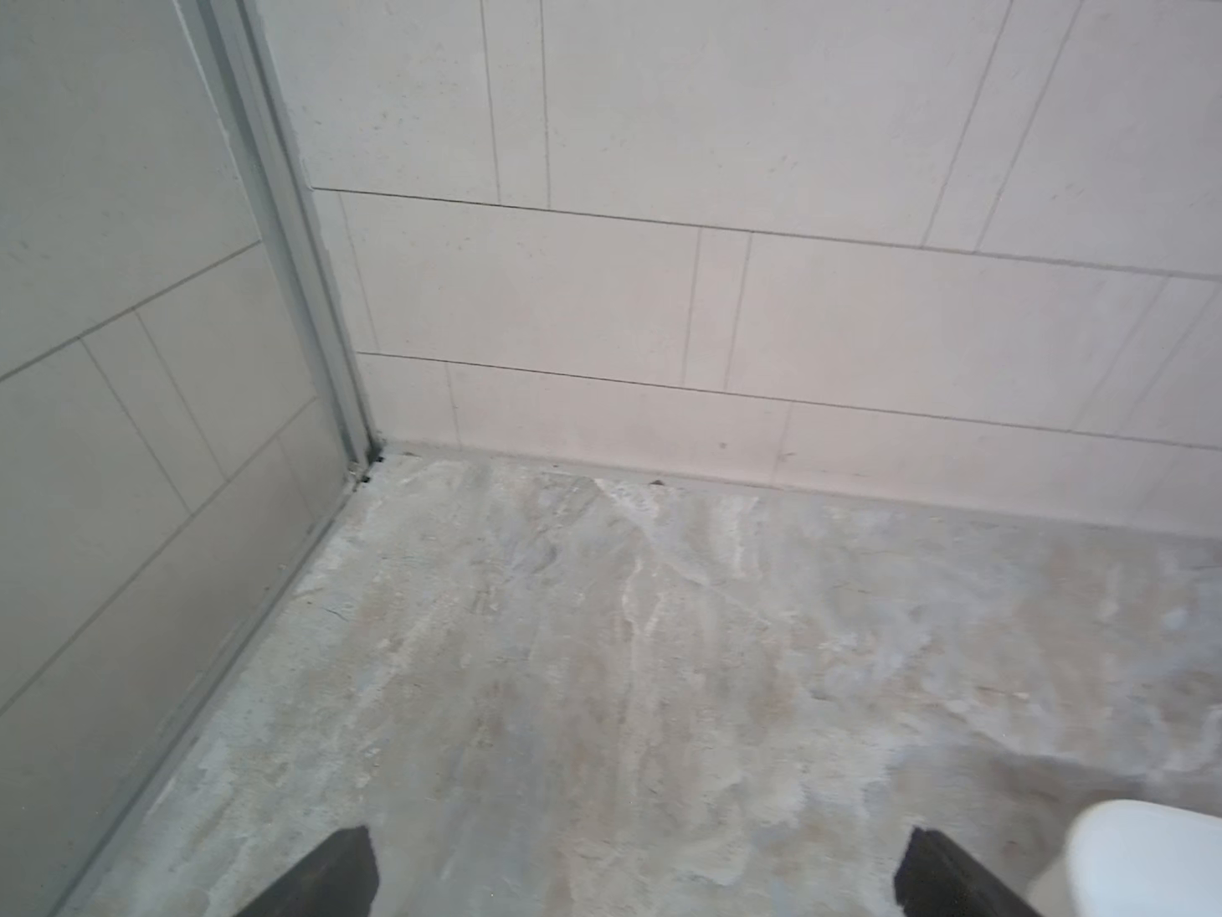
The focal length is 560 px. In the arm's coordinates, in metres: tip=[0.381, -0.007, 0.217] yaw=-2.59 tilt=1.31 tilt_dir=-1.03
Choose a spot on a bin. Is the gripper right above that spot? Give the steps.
Bin: pixel (1217, 905)
Where the gripper would land: below the image
Offset right in the image ≈ 0.281 m
Offset up in the image ≈ 0.043 m
Image right, in the arm's axes = (cos(yaw), sin(yaw)) = (cos(-2.59), sin(-2.59)) = (-0.852, -0.524)
Image up, in the arm's axes = (-sin(yaw), cos(yaw)) = (0.524, -0.852)
Move = offset right * image right + offset up * image up = 0.281 * (-0.852, -0.524) + 0.043 * (0.524, -0.852) = (-0.217, -0.184) m
Goal = tip + move = (0.381, -0.007) + (-0.217, -0.184) = (0.164, -0.191) m
Length of the move = sqrt((-0.217)^2 + (-0.184)^2) = 0.285 m
Lined up (within 0.02 m)? 0.285 >= 0.02, so no
